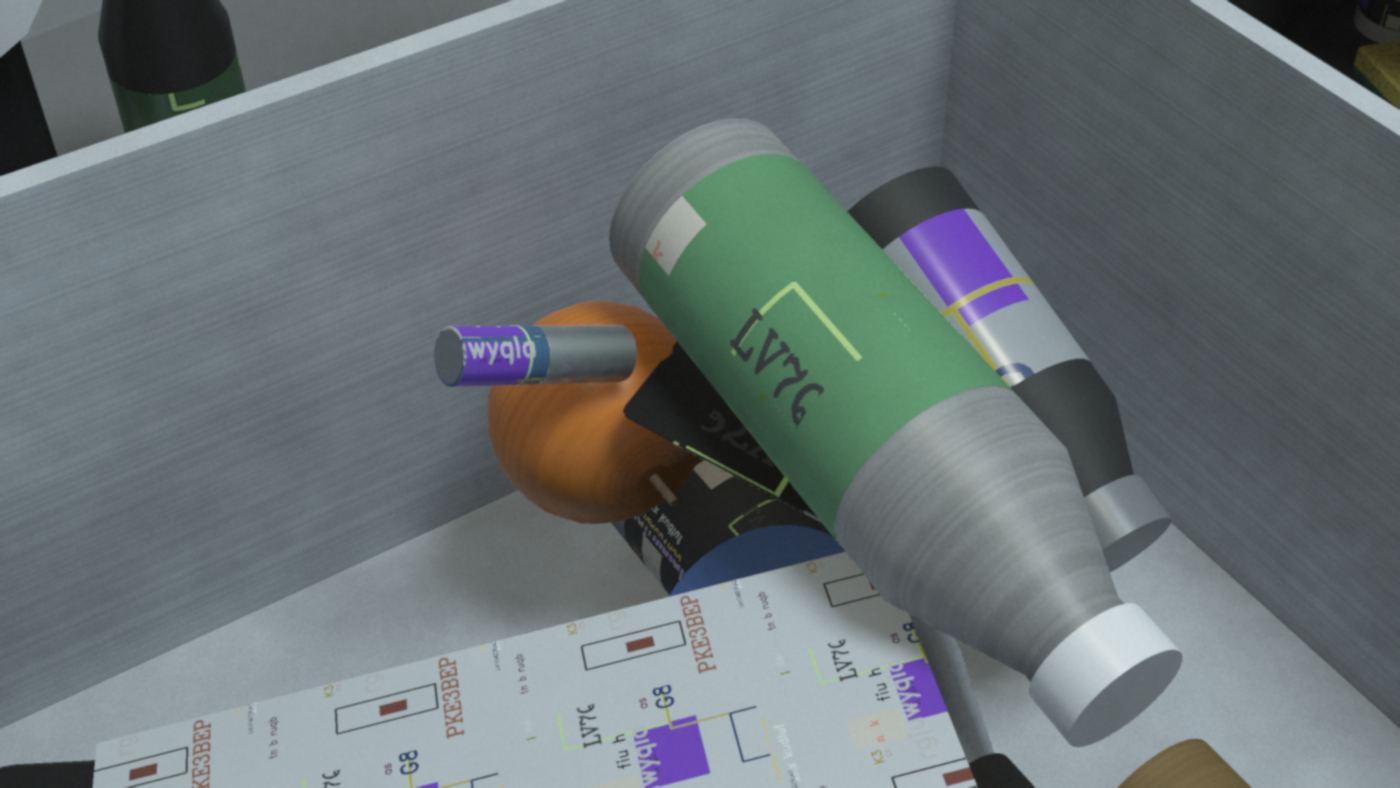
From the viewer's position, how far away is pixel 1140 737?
499 mm

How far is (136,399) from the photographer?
462mm

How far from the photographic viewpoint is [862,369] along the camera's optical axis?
0.400 metres

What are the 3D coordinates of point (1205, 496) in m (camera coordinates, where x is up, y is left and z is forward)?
(-0.030, -0.149, 0.534)

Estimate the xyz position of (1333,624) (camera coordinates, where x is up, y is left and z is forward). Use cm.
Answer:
(-6.5, -17.7, 50.7)

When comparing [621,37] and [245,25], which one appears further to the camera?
[245,25]

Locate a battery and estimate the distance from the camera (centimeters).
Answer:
[534, 354], 43.1 centimeters

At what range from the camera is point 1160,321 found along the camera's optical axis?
520mm

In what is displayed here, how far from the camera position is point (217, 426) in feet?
1.584

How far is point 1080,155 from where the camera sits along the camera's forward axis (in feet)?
1.711

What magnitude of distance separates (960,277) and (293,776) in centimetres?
20.1

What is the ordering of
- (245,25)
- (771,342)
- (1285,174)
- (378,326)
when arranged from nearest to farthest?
(771,342)
(1285,174)
(378,326)
(245,25)

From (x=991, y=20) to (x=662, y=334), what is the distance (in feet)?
0.479

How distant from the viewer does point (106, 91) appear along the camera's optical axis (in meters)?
0.730

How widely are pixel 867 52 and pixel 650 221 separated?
0.127 metres

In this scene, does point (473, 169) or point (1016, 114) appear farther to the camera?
point (1016, 114)

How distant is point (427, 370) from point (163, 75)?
0.163 m

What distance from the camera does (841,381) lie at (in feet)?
1.314
